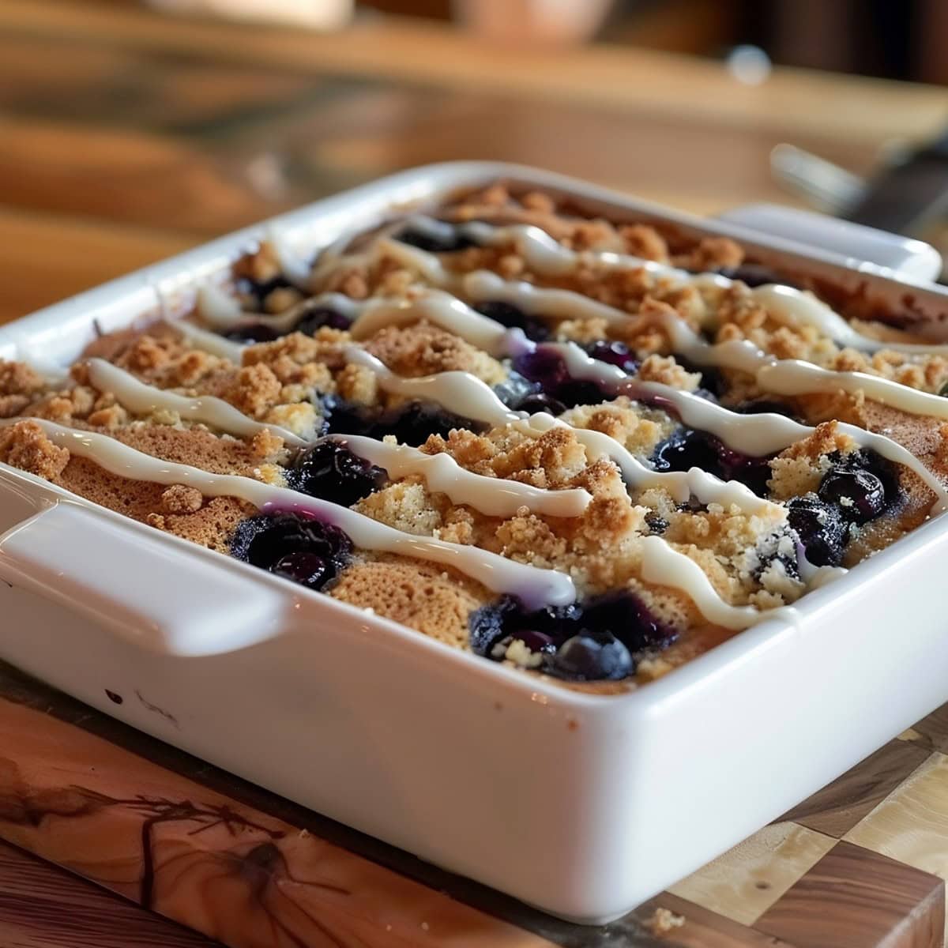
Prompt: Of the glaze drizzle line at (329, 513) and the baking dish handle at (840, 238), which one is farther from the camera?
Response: The baking dish handle.

